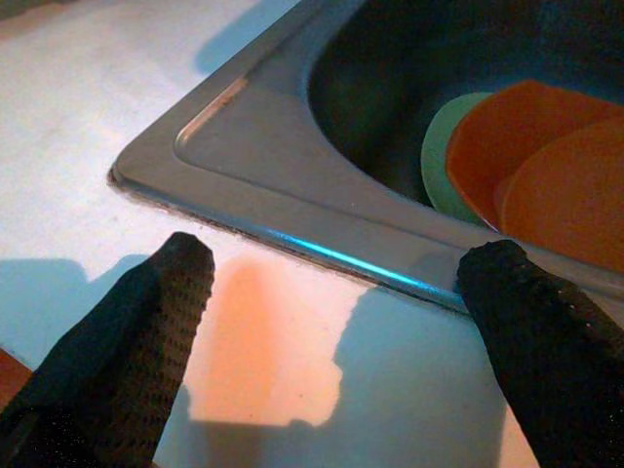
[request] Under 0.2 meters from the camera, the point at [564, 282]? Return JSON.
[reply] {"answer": true}
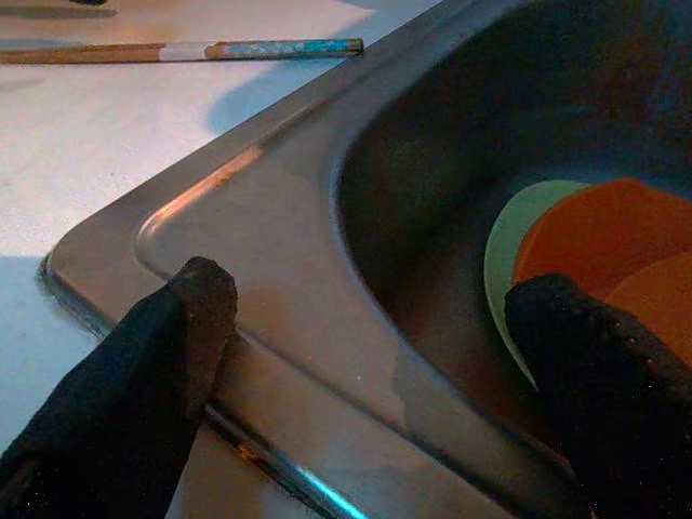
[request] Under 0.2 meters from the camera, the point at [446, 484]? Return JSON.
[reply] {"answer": true}
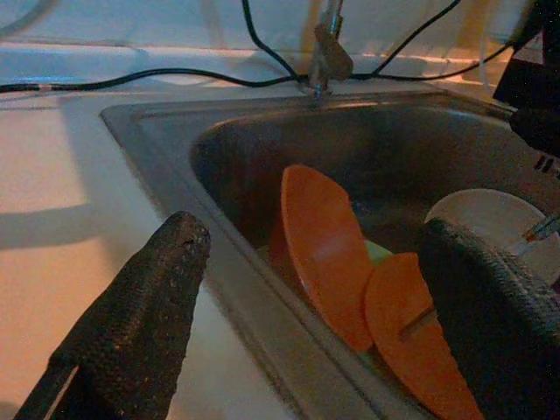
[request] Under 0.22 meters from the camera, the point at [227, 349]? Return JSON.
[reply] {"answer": true}
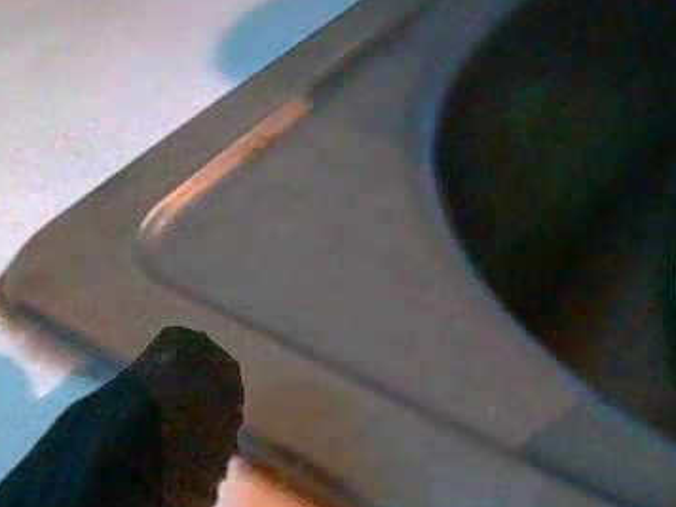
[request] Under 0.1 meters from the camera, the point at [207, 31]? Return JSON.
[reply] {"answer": false}
